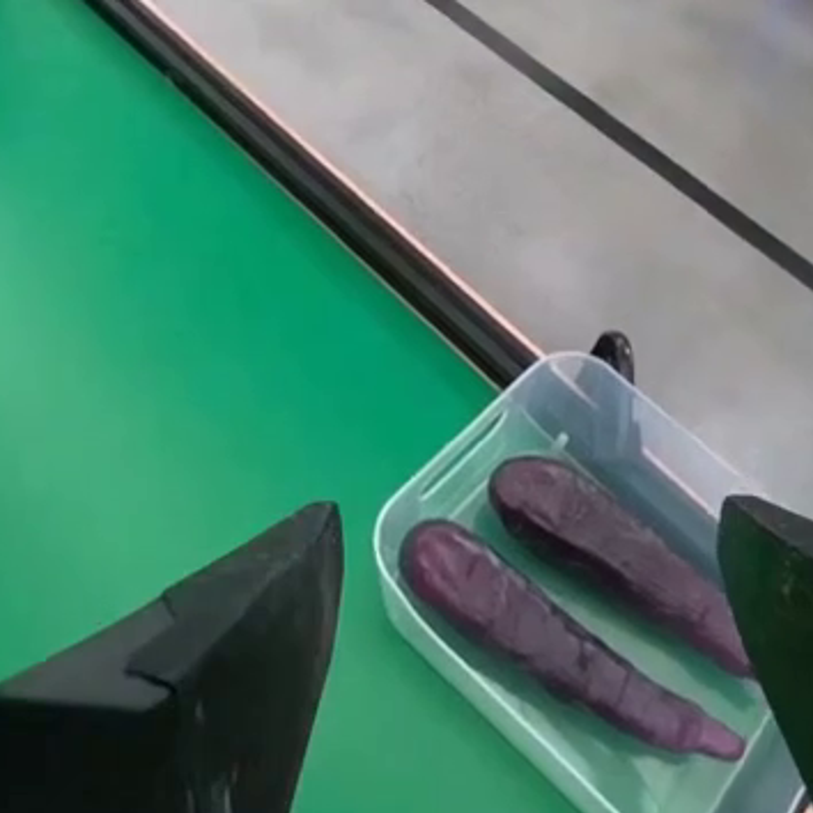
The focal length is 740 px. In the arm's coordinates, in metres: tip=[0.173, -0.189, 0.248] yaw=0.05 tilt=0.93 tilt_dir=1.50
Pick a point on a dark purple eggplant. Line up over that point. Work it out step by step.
Dark purple eggplant: pixel (499, 609)
Going straight down, the gripper lands at: (381, 763)
Error right in the image: about 0.043 m
Error up in the image: about 0.055 m
Image right, in the arm's axes = (cos(yaw), sin(yaw)) = (cos(0.05), sin(0.05)) = (0.999, 0.050)
Image up, in the arm's axes = (-sin(yaw), cos(yaw)) = (-0.050, 0.999)
Move = error right * image right + error up * image up = 0.043 * (0.999, 0.050) + 0.055 * (-0.050, 0.999) = (0.040, 0.057) m
New position = tip + move = (0.173, -0.189) + (0.040, 0.057) = (0.213, -0.132) m
Length of the move = sqrt(0.040^2 + 0.057^2) = 0.070 m
Already lined up (within 0.02 m)? 0.070 >= 0.02, so no
